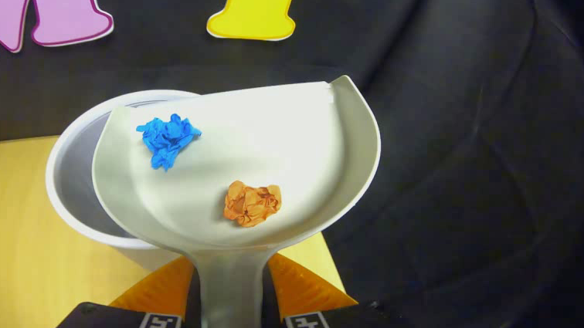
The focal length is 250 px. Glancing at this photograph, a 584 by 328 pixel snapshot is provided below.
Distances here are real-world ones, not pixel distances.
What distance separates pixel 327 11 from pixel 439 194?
0.350 metres

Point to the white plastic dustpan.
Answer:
(276,139)

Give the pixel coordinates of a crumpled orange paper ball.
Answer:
[253,204]

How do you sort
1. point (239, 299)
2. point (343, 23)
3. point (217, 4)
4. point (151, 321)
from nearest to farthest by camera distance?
point (151, 321) → point (239, 299) → point (217, 4) → point (343, 23)

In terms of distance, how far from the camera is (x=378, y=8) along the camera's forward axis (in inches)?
10.12

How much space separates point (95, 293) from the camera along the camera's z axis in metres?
0.182

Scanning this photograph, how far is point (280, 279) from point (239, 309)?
0.026 meters

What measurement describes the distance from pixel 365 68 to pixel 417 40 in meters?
0.106

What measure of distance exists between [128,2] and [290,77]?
241 mm

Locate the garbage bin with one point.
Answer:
[75,170]

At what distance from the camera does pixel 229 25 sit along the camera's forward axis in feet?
0.731

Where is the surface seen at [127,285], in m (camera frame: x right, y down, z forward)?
(-0.177, 0.171, 0.208)

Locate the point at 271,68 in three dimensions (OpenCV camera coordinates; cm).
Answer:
(-2.3, -14.5, 30.7)

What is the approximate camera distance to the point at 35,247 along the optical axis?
17.3 centimetres

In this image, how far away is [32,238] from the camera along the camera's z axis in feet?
0.581

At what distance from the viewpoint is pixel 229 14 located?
208mm

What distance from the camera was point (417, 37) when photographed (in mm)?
295

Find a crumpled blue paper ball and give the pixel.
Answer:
(168, 139)

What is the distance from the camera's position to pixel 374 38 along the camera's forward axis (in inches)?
12.04

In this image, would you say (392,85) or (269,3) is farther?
(392,85)

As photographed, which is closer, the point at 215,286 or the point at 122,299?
the point at 122,299
